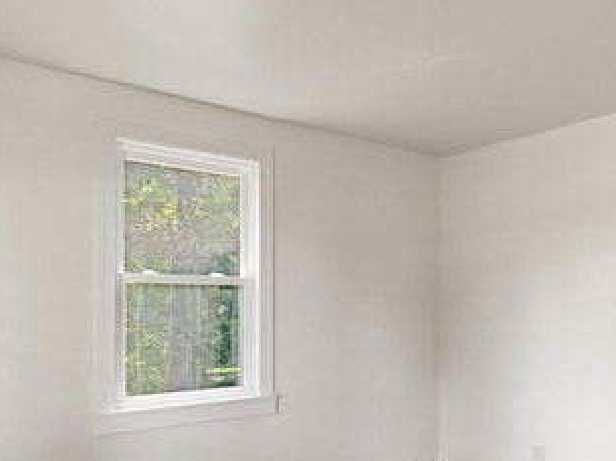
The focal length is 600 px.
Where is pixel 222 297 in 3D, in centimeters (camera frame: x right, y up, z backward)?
(-48, -41, -355)

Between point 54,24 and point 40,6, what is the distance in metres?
0.15

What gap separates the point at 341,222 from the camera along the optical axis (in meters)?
4.02

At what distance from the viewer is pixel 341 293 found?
156 inches

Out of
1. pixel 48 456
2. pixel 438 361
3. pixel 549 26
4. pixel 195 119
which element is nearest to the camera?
pixel 549 26

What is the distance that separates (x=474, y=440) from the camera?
4019mm

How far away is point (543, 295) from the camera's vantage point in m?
3.65

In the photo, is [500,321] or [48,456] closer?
[48,456]

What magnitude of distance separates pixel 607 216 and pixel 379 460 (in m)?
2.18

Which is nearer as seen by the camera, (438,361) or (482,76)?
(482,76)

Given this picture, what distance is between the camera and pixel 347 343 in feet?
12.9

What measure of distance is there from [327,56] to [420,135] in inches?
53.8

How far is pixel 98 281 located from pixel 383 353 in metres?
1.95

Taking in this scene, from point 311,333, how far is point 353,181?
1.07 meters

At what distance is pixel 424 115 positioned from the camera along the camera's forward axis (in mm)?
3587

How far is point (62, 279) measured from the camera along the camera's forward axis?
3020mm

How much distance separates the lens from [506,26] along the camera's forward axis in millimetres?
2442

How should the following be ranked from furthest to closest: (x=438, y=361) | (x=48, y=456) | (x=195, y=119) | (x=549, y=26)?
(x=438, y=361) > (x=195, y=119) > (x=48, y=456) > (x=549, y=26)

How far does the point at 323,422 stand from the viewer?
377 cm

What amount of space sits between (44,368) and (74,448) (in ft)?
1.36

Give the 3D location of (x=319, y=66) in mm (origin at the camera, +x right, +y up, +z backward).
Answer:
(73, 756, -2925)

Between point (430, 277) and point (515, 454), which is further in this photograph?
point (430, 277)

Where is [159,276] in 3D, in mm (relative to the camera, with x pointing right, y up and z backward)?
(-781, -261, -3313)
